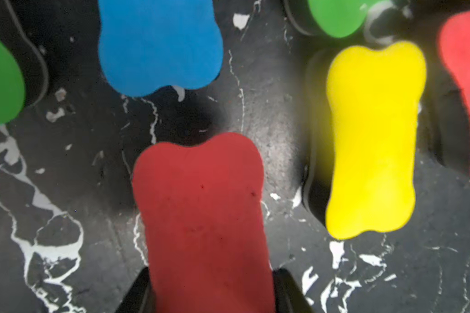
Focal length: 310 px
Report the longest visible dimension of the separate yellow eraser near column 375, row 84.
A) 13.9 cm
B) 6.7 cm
B
